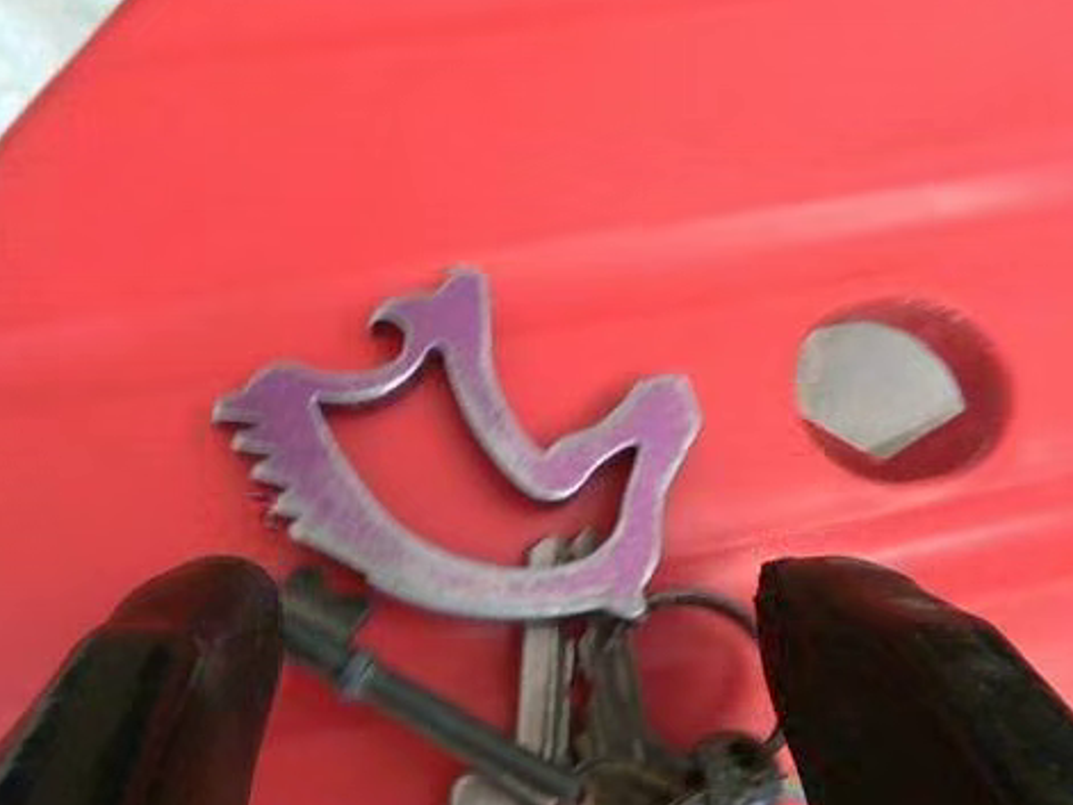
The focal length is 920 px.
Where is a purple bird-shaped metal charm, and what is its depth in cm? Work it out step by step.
Location: (331, 511)
Endpoints: (301, 365), (660, 549)
Size in pixels = sqrt((660 - 301)**2 + (549 - 365)**2) = 403 px
Real size ~ 5.1 cm
Depth = focal length * real size / size in pixels = 920 * 5.1 / 403 = 11.6 cm
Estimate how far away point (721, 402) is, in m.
0.127
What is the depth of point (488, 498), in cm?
11.9
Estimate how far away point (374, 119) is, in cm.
13.0
